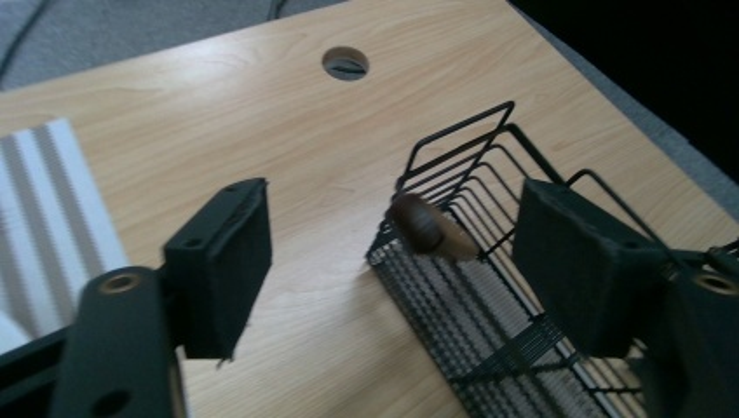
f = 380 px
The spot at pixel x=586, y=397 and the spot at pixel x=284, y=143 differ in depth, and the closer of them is the spot at pixel x=586, y=397.
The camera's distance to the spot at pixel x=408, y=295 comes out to 28.7cm.
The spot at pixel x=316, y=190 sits 31.8cm from the camera.
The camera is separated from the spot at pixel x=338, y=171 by 33.0cm.
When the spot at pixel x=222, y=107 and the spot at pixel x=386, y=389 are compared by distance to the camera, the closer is the spot at pixel x=386, y=389.
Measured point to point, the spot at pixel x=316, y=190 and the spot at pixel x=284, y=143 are 5.5cm apart.
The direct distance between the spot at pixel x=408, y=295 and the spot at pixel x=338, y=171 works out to 12.1cm.
